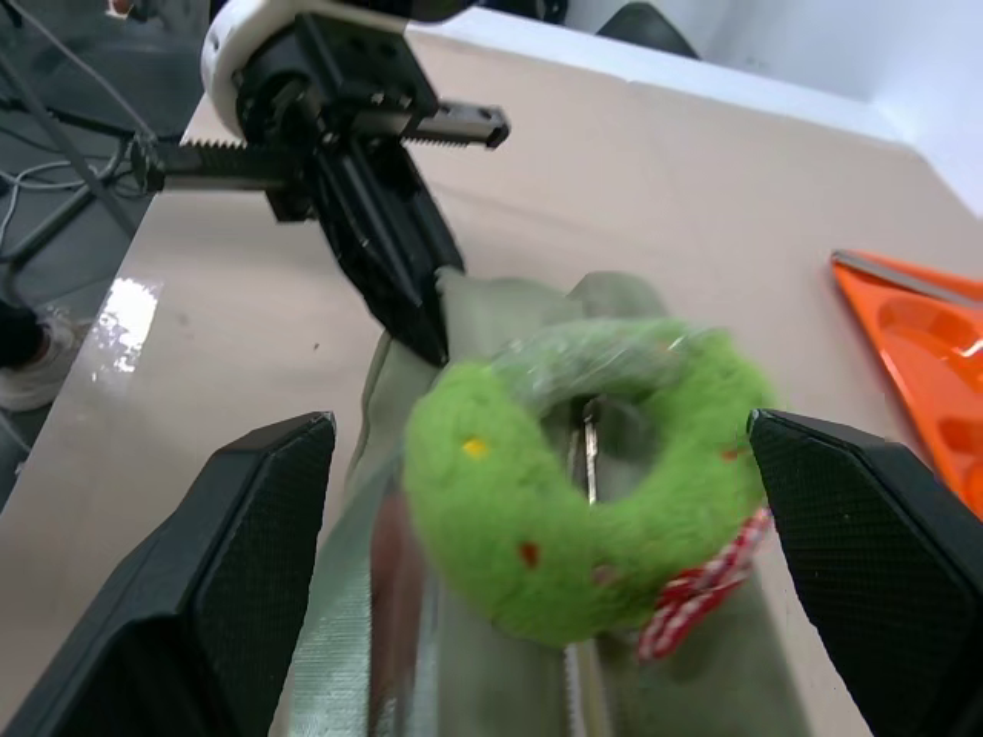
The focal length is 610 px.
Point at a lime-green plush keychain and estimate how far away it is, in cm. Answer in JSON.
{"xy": [561, 568], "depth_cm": 10.0}
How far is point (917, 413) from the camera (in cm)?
36.8
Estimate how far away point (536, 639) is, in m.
0.11
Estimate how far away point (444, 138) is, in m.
0.21
